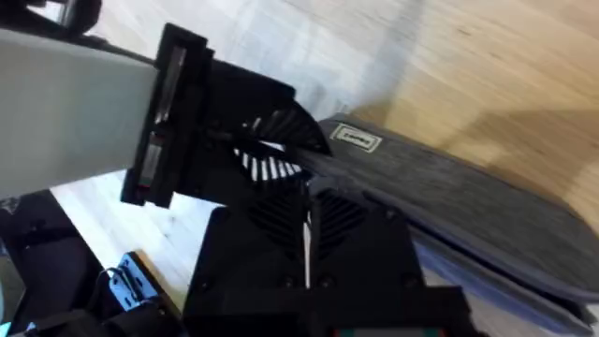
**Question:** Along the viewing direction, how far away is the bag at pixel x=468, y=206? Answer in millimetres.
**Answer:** 199

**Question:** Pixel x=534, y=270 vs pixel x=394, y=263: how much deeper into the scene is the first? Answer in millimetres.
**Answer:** 40

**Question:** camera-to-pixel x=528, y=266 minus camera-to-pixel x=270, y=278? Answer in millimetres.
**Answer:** 44

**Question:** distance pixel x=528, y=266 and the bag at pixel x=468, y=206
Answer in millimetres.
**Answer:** 45

